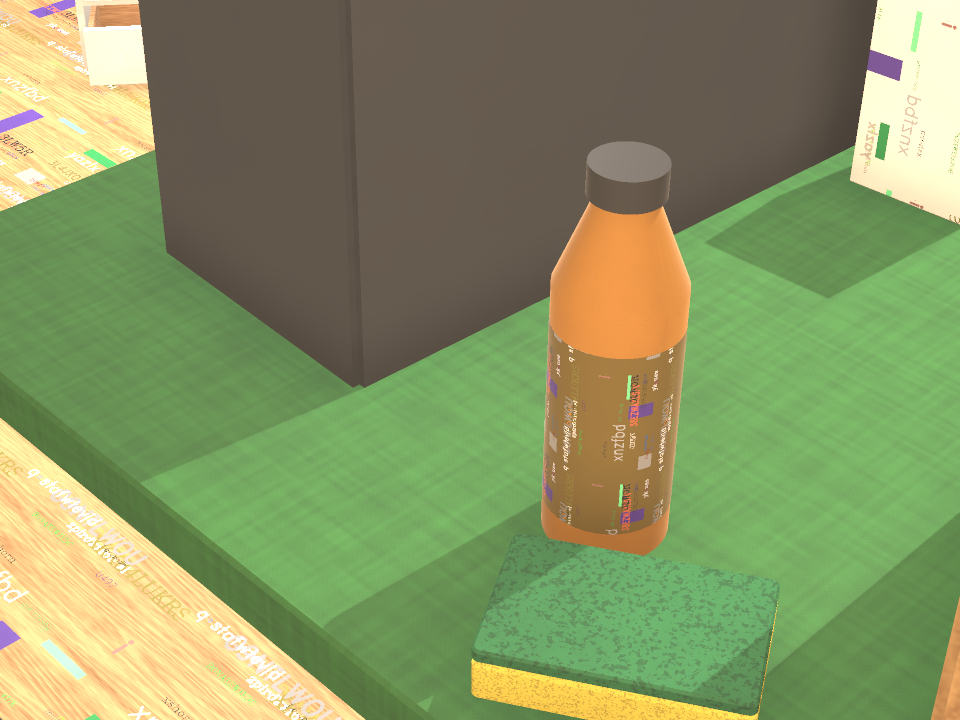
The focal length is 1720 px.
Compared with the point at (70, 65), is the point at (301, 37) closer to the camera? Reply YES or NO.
YES
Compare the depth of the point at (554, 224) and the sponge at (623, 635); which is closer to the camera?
the sponge at (623, 635)
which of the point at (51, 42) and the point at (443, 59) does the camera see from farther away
the point at (51, 42)
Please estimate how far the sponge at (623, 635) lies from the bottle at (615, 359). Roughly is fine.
10 cm
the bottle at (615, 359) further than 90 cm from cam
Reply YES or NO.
NO
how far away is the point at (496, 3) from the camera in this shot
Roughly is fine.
72 cm
